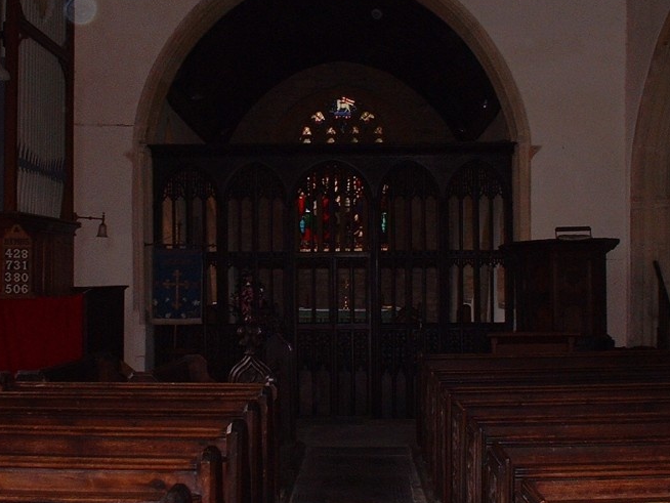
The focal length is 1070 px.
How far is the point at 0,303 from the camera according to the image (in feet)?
22.9

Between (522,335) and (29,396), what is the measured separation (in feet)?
15.7

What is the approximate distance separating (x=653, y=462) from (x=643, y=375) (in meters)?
2.79

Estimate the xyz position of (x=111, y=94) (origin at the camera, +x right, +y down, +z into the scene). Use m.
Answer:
(-2.13, -1.49, 10.08)

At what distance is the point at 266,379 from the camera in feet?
22.0

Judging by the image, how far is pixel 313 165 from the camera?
33.9 ft

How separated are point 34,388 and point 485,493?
251 cm

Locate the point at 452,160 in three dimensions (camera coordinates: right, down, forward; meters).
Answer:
(1.12, -0.88, 10.34)

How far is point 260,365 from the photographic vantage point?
22.3 feet

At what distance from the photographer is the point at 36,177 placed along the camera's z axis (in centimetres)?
831

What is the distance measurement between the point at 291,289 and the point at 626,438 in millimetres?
6978

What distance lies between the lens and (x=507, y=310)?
10.2m

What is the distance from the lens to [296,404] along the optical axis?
9.52 m

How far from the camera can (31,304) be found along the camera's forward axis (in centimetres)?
703

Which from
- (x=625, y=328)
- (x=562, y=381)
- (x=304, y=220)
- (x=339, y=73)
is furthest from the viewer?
(x=339, y=73)

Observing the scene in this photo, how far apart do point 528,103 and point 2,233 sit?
205 inches

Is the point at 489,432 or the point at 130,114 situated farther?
the point at 130,114

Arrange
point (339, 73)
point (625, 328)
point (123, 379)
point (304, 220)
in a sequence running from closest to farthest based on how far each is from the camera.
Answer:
point (123, 379)
point (625, 328)
point (304, 220)
point (339, 73)

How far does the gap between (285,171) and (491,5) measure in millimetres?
2502

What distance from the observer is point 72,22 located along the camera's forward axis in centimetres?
993

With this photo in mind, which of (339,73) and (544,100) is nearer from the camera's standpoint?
(544,100)

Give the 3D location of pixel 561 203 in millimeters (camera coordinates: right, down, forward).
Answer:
(2119, -450, 10109)

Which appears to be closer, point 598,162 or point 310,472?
point 310,472
